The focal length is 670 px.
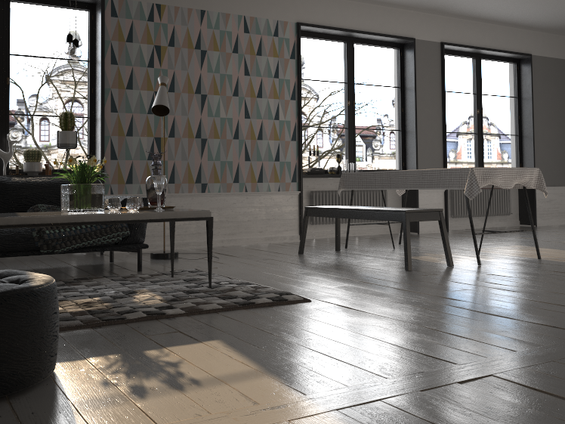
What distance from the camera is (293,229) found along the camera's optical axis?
7941mm

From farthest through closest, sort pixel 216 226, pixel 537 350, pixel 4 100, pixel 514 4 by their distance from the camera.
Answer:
pixel 514 4, pixel 216 226, pixel 4 100, pixel 537 350

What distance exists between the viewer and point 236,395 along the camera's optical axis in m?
2.16

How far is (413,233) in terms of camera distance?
29.1 feet

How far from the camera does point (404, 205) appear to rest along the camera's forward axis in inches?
283

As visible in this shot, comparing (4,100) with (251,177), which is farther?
(251,177)

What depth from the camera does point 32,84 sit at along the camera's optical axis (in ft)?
117

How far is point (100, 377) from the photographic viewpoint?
7.91 ft

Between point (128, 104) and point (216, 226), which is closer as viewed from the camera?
point (128, 104)

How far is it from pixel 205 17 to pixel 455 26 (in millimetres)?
3756

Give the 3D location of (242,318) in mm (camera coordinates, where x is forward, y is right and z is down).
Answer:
(3390, -198, 524)

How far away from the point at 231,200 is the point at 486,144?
47504 millimetres

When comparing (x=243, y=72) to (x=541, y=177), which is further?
(x=243, y=72)

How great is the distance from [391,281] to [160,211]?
5.26ft

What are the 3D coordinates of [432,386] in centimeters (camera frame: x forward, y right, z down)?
(218, 48, 56)

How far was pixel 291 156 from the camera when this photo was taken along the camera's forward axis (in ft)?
26.0

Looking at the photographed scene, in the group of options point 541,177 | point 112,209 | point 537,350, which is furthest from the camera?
point 541,177

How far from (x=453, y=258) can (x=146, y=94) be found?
141 inches

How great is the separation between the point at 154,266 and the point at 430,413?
4093 millimetres

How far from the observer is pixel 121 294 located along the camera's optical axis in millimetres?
4125

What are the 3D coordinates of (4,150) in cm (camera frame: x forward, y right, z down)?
(662, -269, -61)

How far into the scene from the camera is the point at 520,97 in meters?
10.0

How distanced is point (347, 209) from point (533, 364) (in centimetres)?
348
